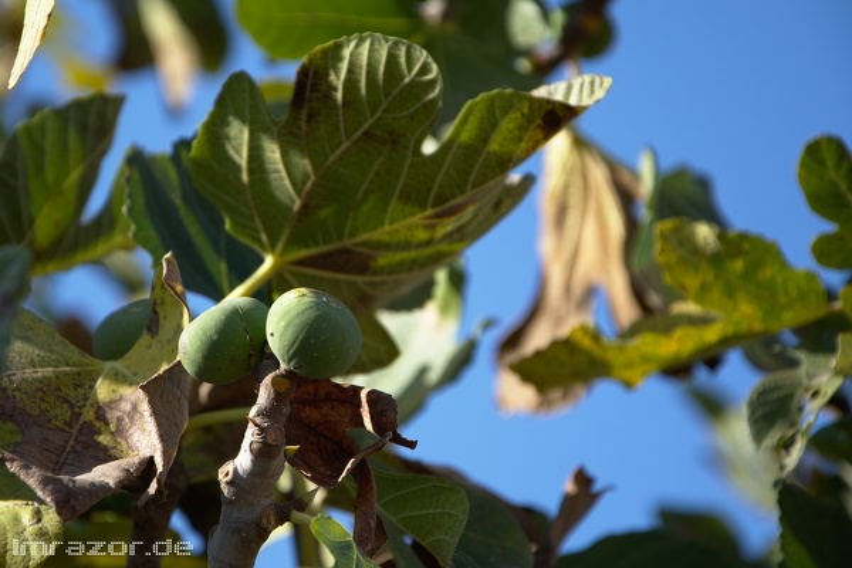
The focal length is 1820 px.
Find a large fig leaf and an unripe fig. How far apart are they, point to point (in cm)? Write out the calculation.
Large fig leaf: pixel (369, 165), depth ≈ 71.5 cm
Unripe fig: pixel (313, 334), depth ≈ 58.8 cm
Gap across the image ≈ 6.5 cm
Depth gap = 71.5 − 58.8 = 12.7 cm
Distance = √(gap across the image² + depth gap²) = √(6.5² + 12.7²) = 14.3 cm
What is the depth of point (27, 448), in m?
0.62
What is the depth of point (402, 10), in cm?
102.8
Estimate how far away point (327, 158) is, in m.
0.72
